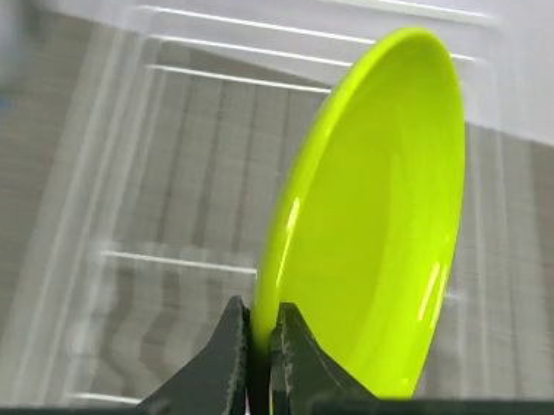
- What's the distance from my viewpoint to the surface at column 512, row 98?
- 20.9 inches.
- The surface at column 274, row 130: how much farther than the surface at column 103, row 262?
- 2.9 inches.
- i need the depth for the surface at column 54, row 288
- 17.5 inches.
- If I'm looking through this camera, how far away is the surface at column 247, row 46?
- 21.5 inches.
